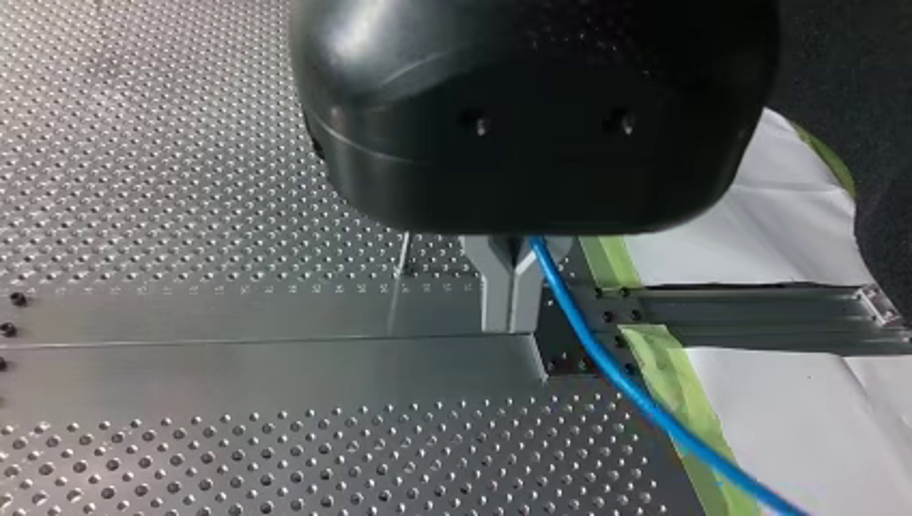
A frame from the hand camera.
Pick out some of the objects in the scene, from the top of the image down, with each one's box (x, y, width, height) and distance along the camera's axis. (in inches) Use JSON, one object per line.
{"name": "white paper sheet", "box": [626, 110, 245, 176], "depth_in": 32.0}
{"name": "green masking tape", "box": [789, 120, 67, 78], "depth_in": 35.4}
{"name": "green masking tape", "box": [579, 236, 62, 52], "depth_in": 26.8}
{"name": "green masking tape", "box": [619, 325, 140, 191], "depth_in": 23.2}
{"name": "white paper sheet", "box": [688, 348, 224, 168], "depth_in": 23.2}

